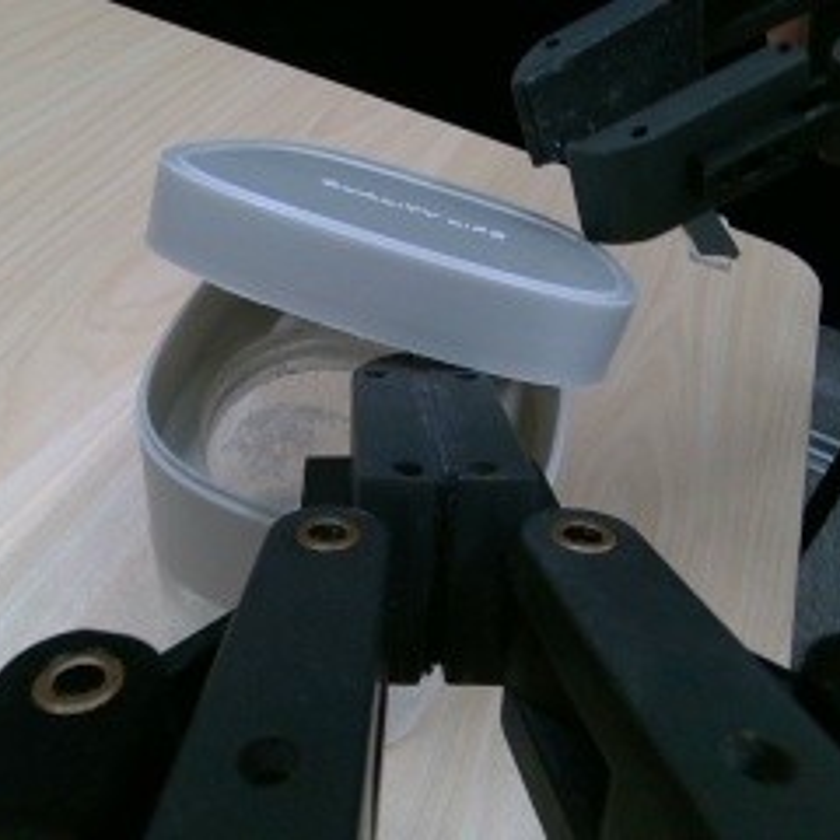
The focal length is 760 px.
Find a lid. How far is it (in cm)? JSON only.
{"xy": [330, 236], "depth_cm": 10.3}
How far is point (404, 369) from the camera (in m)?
0.121
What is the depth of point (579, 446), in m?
0.274
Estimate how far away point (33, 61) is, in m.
0.396
